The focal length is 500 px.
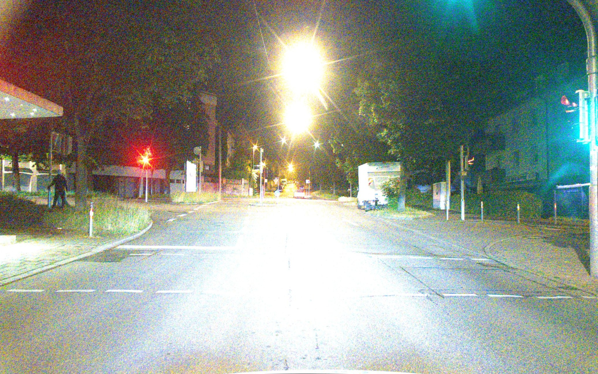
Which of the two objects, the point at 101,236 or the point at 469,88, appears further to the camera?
the point at 469,88

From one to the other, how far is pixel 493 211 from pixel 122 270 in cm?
2323

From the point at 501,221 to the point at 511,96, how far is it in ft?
94.2

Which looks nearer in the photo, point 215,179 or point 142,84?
point 142,84

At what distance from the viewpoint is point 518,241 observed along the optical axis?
1413cm

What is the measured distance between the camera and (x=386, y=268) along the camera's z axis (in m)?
9.76

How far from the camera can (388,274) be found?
9.04 meters

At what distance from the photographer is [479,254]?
12140 millimetres

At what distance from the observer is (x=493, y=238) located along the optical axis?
49.6 ft

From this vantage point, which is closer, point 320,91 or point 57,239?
point 57,239

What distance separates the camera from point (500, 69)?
1084 inches

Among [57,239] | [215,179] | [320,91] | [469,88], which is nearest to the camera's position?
[57,239]

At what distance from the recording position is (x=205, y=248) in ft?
41.1

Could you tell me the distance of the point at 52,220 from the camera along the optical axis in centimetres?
1693

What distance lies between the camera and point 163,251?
38.8 feet

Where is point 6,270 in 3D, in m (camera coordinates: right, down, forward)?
(-5.11, 1.42, 8.64)

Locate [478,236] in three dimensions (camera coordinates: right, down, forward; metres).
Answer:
(5.57, 1.58, 16.09)

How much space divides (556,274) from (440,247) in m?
4.44

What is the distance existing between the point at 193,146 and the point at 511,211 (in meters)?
31.6

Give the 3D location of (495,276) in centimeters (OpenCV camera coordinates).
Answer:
(348, 160, 911)

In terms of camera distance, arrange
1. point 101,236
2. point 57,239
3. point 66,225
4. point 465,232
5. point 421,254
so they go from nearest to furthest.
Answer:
point 421,254, point 57,239, point 101,236, point 66,225, point 465,232

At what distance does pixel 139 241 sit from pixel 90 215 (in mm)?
3641

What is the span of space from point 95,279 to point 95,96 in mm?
12160
